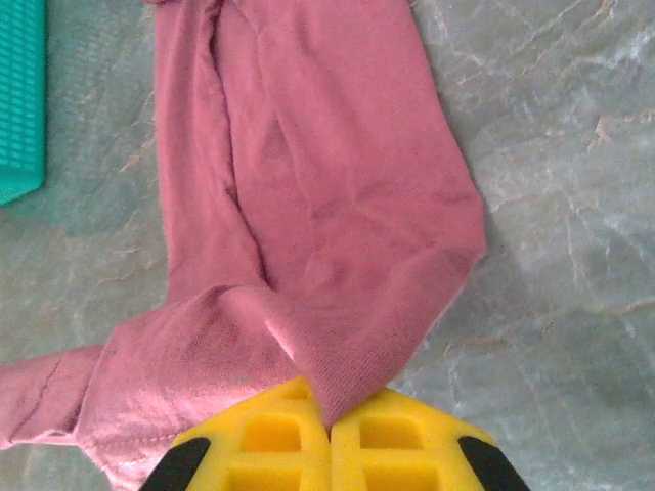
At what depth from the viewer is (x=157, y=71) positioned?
32.3 centimetres

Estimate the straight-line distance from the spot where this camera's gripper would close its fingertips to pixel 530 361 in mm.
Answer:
114

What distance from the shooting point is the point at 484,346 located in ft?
0.59

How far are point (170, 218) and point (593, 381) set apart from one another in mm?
275

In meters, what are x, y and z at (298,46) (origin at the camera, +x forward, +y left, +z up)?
(0.237, 0.020, 0.117)

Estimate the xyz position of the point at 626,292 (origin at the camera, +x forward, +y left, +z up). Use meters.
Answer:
(0.150, -0.112, -0.019)

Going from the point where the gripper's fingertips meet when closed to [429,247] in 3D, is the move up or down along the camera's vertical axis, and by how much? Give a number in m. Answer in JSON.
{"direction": "up", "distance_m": 0.033}

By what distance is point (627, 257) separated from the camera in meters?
0.15

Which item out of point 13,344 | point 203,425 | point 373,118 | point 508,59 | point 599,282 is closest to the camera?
point 203,425

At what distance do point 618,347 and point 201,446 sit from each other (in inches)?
6.22

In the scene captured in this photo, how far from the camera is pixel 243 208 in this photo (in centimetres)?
26.4

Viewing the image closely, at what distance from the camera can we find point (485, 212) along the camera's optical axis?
0.598 ft

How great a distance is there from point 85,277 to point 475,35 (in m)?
0.41

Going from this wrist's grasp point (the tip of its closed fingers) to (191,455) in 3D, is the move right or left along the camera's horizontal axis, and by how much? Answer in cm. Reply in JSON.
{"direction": "left", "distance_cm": 2.1}

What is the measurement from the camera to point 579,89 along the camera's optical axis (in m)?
0.16

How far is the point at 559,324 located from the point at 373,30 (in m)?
0.17

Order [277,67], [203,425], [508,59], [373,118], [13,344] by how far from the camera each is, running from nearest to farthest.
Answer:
[203,425] → [508,59] → [373,118] → [277,67] → [13,344]

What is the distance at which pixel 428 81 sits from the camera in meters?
0.20

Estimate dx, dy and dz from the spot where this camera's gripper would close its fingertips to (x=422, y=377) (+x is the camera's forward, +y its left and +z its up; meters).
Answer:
(0.103, -0.044, -0.032)

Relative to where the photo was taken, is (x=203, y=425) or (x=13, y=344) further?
(x=13, y=344)

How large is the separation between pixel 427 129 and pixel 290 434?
16.1 centimetres

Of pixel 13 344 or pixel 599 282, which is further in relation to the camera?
pixel 13 344

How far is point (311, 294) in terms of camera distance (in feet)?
0.72

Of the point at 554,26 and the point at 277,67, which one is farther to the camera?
the point at 277,67

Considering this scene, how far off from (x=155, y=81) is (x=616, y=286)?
366 mm

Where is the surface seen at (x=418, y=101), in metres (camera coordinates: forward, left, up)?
(0.198, -0.043, 0.070)

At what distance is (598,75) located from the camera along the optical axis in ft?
0.52
